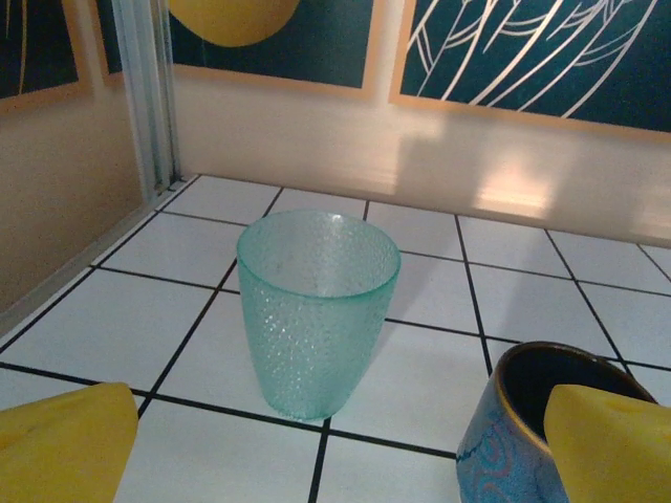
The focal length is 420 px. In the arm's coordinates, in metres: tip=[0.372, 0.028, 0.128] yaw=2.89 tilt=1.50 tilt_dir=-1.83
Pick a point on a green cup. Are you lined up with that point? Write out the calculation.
Green cup: at (318, 311)
Going straight down, the gripper lands: below the picture
Gap right in the picture ~ -0.004 m
Gap up in the picture ~ 0.069 m
Picture right, in the arm's axes = (cos(yaw), sin(yaw)) = (cos(2.89), sin(2.89)) = (-0.969, 0.249)
Picture up, in the arm's axes = (-sin(yaw), cos(yaw)) = (-0.249, -0.969)
Move = gap right * picture right + gap up * picture up = -0.004 * (-0.969, 0.249) + 0.069 * (-0.249, -0.969) = (-0.013, -0.068) m
Goal = tip + move = (0.372, 0.028) + (-0.013, -0.068) = (0.359, -0.040) m
Distance to move = sqrt((-0.013)**2 + (-0.068)**2) = 0.069 m
Lined up (within 0.02 m)? 0.069 >= 0.02, so no
